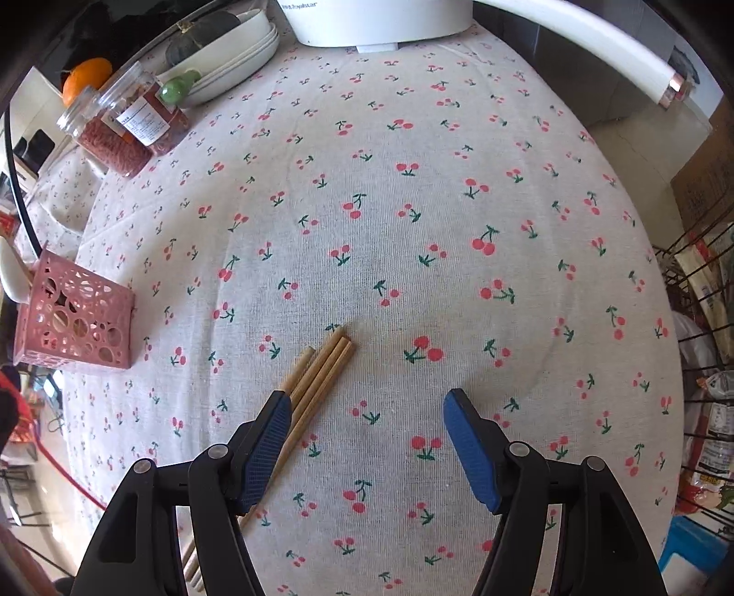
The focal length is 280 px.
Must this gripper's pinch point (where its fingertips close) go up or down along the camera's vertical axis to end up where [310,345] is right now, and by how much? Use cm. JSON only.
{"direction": "up", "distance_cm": 2.5}

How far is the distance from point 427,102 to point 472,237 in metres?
0.125

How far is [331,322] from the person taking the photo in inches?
5.44

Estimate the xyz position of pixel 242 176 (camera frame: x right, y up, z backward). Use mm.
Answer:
(-93, 108, -174)

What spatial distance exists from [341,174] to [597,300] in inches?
6.54

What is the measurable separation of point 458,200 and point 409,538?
178mm

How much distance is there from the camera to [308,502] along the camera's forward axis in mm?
120

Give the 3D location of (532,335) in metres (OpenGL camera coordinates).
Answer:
(0.077, -0.006, -0.118)

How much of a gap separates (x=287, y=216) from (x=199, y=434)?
0.468 feet

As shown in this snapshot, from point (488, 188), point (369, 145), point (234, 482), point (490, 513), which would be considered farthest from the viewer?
point (369, 145)

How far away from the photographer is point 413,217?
14.3cm

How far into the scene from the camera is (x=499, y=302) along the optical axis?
0.410 feet

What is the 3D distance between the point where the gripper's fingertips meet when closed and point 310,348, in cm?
3.9

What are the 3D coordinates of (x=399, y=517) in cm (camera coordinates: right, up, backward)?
(1.4, -9.2, -11.1)

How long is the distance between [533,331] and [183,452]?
212mm

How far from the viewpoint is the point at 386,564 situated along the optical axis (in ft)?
0.343

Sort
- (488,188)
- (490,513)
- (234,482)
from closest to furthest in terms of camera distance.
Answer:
(234,482), (490,513), (488,188)

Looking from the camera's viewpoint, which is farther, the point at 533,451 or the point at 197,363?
the point at 197,363

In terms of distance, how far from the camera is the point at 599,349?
0.108 metres

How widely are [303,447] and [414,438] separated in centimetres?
5.4

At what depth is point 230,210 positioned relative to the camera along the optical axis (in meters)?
0.168

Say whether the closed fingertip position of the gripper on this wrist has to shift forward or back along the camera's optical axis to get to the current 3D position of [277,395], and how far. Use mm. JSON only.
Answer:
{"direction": "back", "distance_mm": 21}

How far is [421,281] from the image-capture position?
0.134 meters

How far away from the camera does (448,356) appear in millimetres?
124

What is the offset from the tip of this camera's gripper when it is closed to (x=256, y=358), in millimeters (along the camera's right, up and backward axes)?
(-61, 18, -12)

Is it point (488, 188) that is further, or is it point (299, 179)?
point (299, 179)

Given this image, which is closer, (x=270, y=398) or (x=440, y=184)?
(x=270, y=398)
